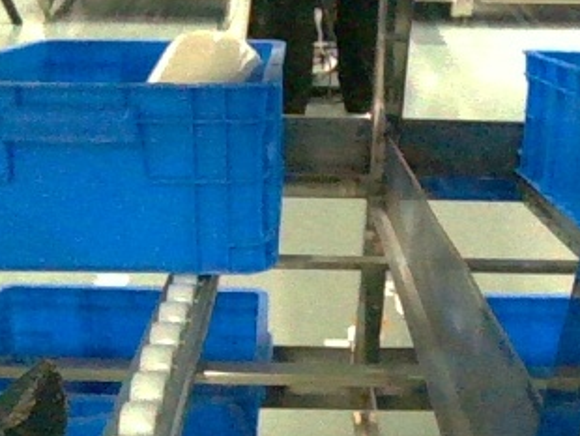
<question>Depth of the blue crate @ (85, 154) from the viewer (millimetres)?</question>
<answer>approximately 608 millimetres</answer>
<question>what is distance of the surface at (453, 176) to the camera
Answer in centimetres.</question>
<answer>approximately 102.1 centimetres</answer>
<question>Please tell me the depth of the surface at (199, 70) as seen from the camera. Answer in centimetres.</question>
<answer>approximately 88.5 centimetres</answer>
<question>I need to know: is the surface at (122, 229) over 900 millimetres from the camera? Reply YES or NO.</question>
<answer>NO</answer>
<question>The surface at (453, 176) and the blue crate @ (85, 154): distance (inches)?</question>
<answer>approximately 22.3 inches</answer>
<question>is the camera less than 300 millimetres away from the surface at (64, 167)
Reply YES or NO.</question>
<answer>NO</answer>
